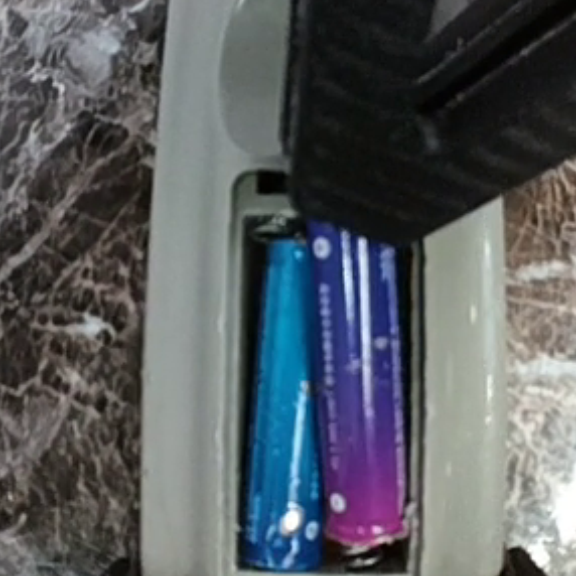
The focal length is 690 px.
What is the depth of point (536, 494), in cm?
10.1
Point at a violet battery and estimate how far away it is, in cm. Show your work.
Position in the image: (355, 270)
Edge pixels: (319, 388), (402, 383)
Size in pixels = sqrt((402 - 319)**2 + (388 - 383)**2) = 83 px
Actual size ~ 1.0 cm
Depth = focal length * actual size / size in pixels = 690 * 1.0 / 83 = 8.3 cm
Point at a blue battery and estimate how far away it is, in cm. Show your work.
Position in the image: (284, 480)
Edge pixels: (282, 238), (282, 570)
Size in pixels = 570 - 238 = 332 px
Actual size ~ 4.3 cm
Depth = focal length * actual size / size in pixels = 690 * 4.3 / 332 = 8.9 cm
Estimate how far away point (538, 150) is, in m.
0.063
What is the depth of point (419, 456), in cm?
8.2
